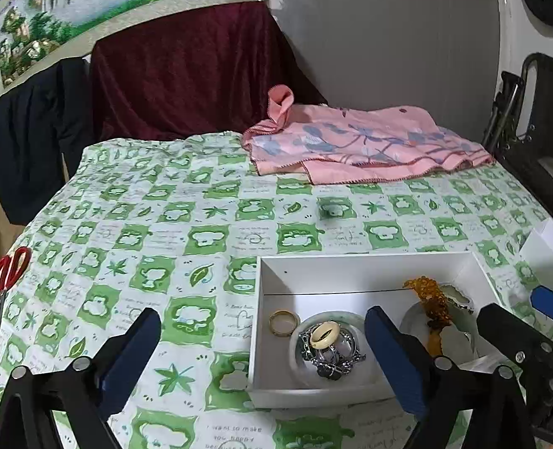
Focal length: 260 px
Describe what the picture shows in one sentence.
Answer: Black gripper fingers reach toward a white open box of jewelry-like items on a green-and-white leaf-patterned tablecloth, with a pink patterned cloth behind it.
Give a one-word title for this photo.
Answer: Jewelry
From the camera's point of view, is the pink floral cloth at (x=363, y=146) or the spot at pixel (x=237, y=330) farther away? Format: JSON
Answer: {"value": "pink floral cloth at (x=363, y=146)"}
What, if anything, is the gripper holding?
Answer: Nothing
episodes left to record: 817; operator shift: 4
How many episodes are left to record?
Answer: There are 817 episodes left to record.
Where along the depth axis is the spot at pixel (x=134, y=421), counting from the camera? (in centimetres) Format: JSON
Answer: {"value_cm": 11.4}
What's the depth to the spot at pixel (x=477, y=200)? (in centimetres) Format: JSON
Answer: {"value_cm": 31.7}
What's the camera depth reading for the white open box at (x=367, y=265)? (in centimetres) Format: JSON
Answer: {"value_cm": 18.1}
